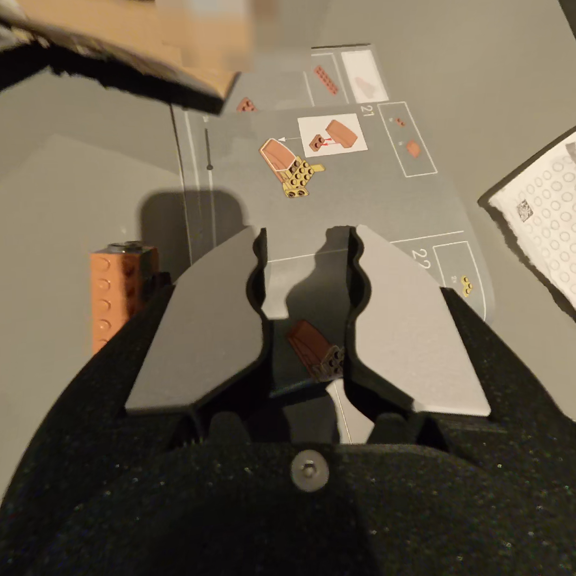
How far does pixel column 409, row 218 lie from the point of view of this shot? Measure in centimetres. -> roughly 15.0 centimetres
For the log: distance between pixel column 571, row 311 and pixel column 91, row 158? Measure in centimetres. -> roughly 29.0 centimetres
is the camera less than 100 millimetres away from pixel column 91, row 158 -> no
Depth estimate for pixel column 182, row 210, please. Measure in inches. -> roughly 6.5 inches
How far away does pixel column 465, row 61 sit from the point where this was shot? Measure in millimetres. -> roughly 188 millimetres
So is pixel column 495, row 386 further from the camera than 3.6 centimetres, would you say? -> yes
